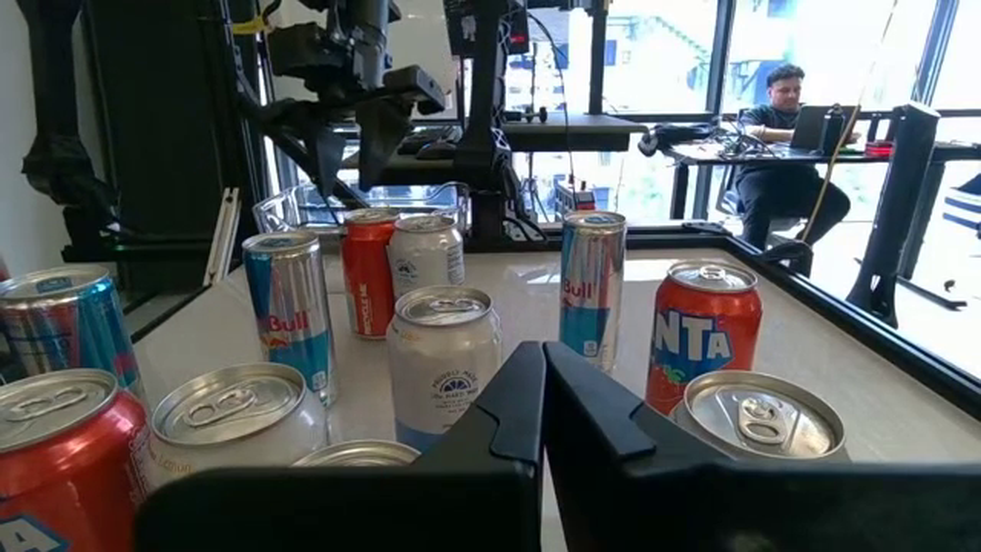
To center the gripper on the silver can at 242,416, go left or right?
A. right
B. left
B
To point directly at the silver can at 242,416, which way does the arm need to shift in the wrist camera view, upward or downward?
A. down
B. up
A
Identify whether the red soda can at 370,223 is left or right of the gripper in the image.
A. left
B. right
A
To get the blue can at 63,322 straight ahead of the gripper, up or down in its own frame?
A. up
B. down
B
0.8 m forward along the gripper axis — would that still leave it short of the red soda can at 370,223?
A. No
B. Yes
A
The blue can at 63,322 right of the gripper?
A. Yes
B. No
B
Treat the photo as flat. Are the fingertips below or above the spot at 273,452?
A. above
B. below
A
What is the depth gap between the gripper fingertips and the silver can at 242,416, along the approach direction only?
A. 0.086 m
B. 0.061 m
B
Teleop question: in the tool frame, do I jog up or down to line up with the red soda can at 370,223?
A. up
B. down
B
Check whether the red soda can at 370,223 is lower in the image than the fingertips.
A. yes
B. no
B
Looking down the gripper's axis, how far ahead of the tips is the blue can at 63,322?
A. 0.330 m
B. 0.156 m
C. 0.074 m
B
